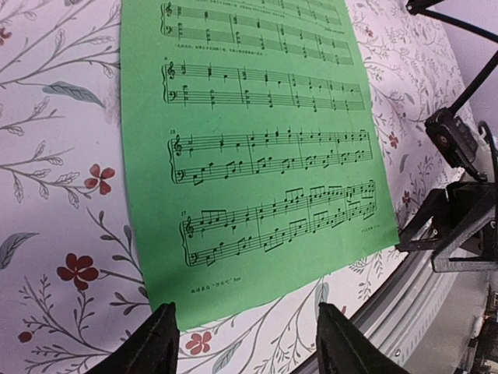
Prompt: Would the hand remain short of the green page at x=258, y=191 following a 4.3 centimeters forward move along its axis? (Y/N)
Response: Y

